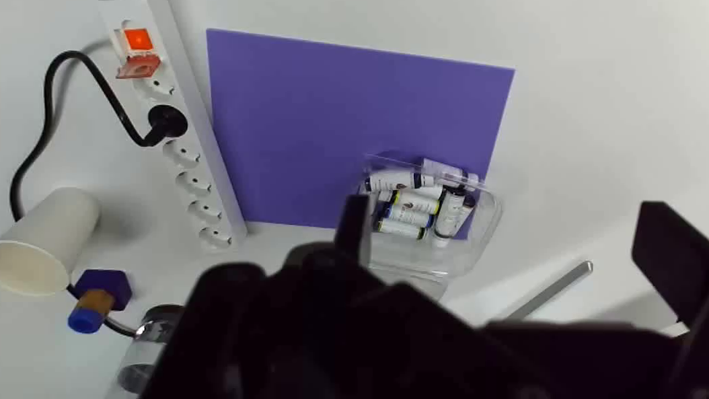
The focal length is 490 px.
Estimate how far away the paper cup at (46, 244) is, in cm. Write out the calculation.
Actual size: about 8.5 cm
Opposite edges: (24, 217), (70, 273)
Size in pixels = sqrt((70 - 24)^2 + (273 - 217)^2) = 72 px
Distance from the camera = focal length * actual size / size in pixels = 490 * 8.5 / 72 = 57.8 cm
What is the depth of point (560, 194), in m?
0.658
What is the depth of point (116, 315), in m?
0.759
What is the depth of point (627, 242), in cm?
72.1
